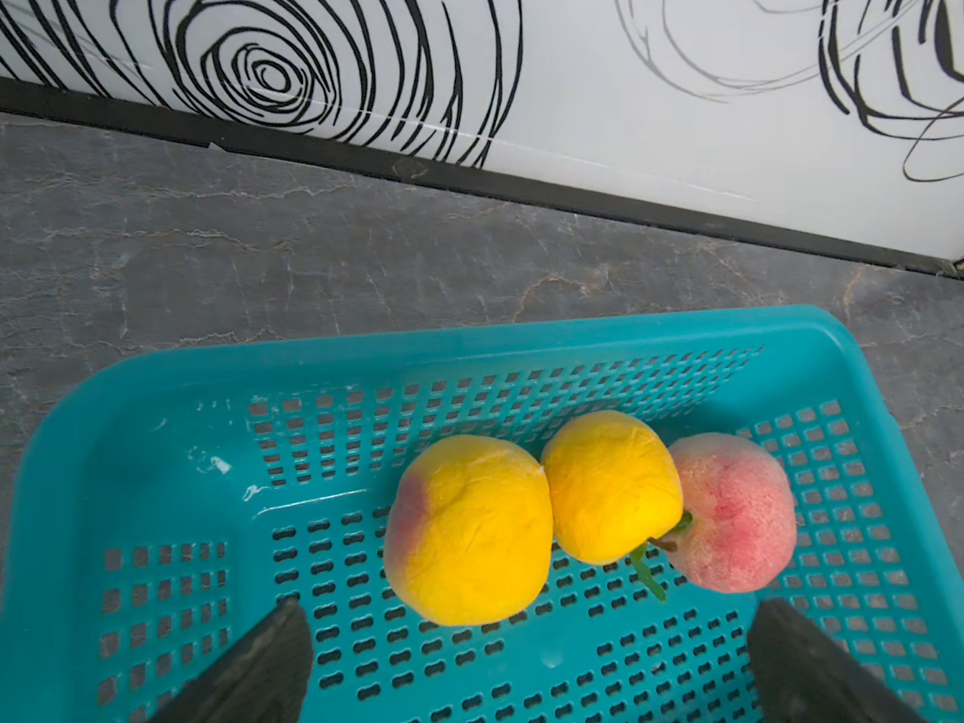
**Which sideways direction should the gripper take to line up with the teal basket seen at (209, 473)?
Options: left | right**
left

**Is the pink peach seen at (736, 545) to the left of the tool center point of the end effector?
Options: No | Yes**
No

